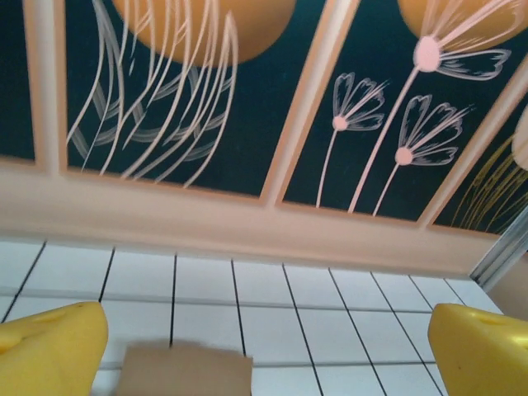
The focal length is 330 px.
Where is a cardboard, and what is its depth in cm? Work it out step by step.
Location: (186, 369)
Endpoints: (122, 369), (251, 369)
Size in pixels = 251 - 122 = 129 px
Real size ≈ 16.0 cm
Depth = focal length × real size / size in pixels = 330 × 16.0 / 129 = 40.9 cm
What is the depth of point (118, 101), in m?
0.45
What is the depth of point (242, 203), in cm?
57.7
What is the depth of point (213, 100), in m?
0.47
